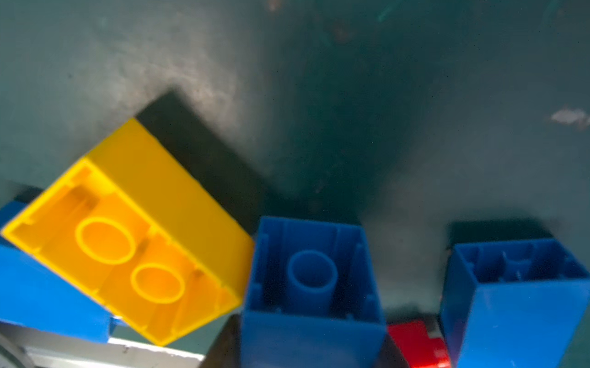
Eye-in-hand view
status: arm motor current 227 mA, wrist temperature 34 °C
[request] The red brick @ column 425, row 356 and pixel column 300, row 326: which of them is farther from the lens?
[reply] the red brick @ column 425, row 356
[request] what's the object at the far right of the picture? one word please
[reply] brick
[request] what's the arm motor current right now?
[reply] 227 mA
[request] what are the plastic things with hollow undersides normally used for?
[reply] building toy models
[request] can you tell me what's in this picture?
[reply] a yellow toy brick, some blue ones and a bit of a red one are on a dark green surface.
